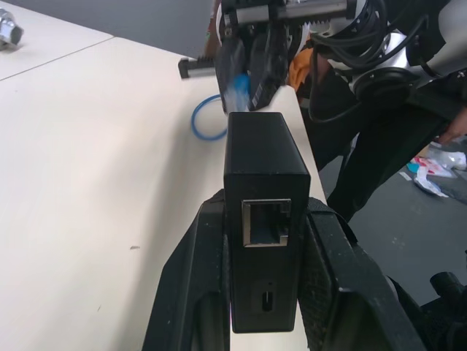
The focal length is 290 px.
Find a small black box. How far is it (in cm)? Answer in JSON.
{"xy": [266, 177], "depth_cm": 6.8}
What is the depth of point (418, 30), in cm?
29.0
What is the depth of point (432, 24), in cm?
29.0
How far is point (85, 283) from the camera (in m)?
0.171
